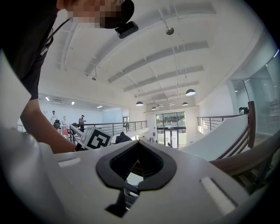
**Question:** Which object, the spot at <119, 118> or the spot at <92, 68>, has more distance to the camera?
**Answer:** The spot at <119, 118>

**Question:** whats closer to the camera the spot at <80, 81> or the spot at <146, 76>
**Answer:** The spot at <80, 81>

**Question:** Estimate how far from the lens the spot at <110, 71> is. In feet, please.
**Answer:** 7.9 feet

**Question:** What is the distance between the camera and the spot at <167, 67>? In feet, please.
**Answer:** 7.5 feet

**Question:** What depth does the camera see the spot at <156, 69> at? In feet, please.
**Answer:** 8.0 feet

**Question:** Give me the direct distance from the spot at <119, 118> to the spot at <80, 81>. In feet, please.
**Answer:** 11.4 feet

